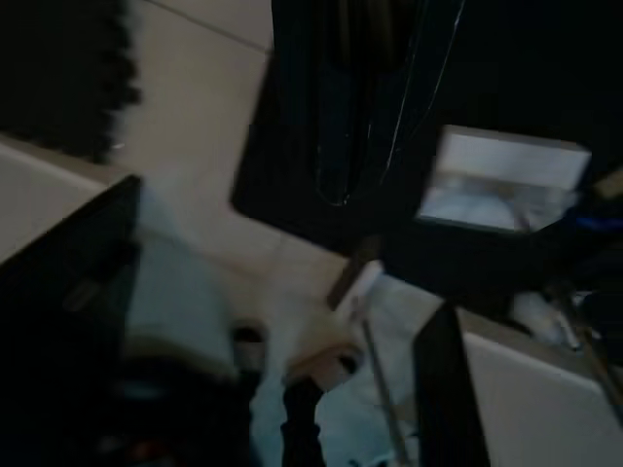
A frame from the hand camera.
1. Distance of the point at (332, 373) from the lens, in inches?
I'd say 39.9 inches.
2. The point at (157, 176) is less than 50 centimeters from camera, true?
no
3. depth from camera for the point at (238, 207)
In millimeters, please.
871 millimeters, roughly.
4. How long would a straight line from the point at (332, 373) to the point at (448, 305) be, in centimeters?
35.1 centimeters
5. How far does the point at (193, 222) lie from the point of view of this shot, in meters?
It's about 0.929 meters away.
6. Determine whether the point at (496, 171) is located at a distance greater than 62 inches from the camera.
no
